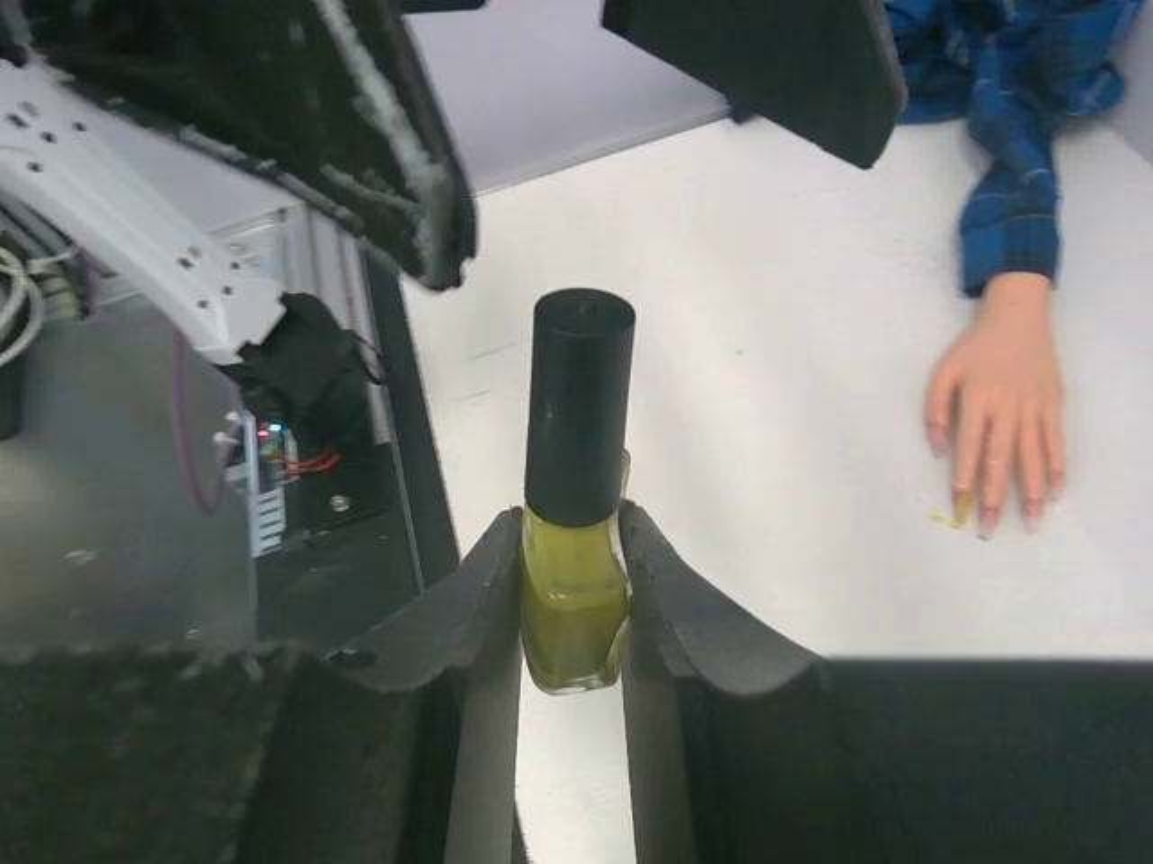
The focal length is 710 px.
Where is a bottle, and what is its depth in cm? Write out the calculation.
Location: (573, 585)
Edges: (573, 692), (581, 289)
Apparent size = √((581 − 573)² + (692 − 289)²) = 403 px
Physical size ≈ 6.8 cm
Distance = focal length × physical size / apparent size = 710 × 6.8 / 403 = 12.0 cm
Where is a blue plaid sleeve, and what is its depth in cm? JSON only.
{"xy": [1015, 67], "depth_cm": 63.8}
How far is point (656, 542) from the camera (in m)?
0.118
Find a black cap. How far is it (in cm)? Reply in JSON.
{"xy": [582, 324], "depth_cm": 10.0}
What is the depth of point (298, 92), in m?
0.090
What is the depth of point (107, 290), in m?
0.747
